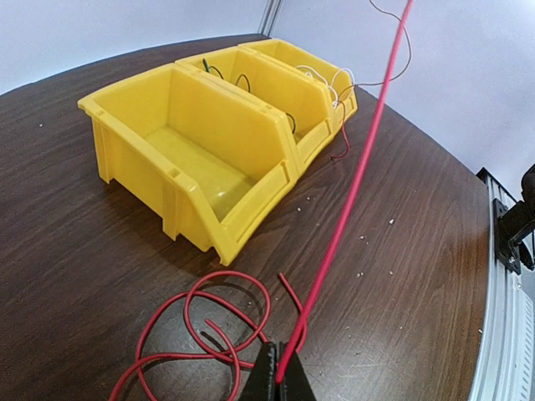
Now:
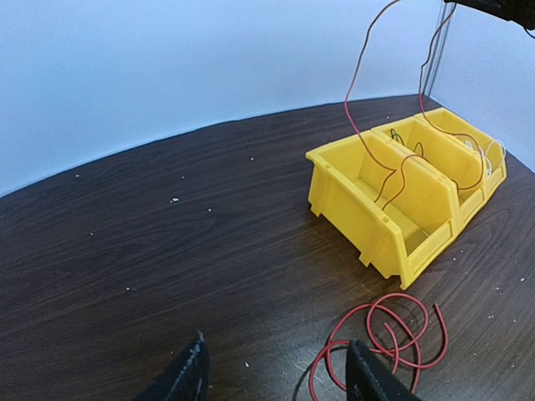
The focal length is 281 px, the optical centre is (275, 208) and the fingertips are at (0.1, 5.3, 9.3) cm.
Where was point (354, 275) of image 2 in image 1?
[161, 254]
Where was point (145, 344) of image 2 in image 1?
out of view
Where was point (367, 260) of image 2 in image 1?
[172, 231]
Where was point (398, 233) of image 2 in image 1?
[195, 189]
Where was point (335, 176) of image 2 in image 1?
[109, 124]
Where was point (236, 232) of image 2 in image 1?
[13, 225]
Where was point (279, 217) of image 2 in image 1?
[63, 194]
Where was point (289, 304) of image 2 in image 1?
[81, 312]
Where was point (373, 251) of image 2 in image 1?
[174, 219]
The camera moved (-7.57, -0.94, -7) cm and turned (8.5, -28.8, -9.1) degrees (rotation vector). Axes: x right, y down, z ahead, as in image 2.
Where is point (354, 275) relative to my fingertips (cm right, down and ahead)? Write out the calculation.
In image 1: (161, 254)
Lens distortion: too large to triangulate
Depth by eye ≈ 29.6 cm
Right of the camera ≈ 8.8 cm
Down from the camera ≈ 7.3 cm
Offset = (right, down, depth) - fingertips = (8.8, 7.3, 29.6) - (0.1, 5.3, 9.3) = (8.7, 2.0, 20.3) cm
Between the fingers? no
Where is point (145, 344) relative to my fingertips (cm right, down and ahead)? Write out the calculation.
In image 1: out of view, so can't triangulate
Depth by eye ≈ 23.1 cm
Right of the camera ≈ -12.6 cm
Down from the camera ≈ 13.1 cm
Offset = (right, down, depth) - fingertips = (-12.6, 13.1, 23.1) - (0.1, 5.3, 9.3) = (-12.7, 7.8, 13.8) cm
Between the fingers? no
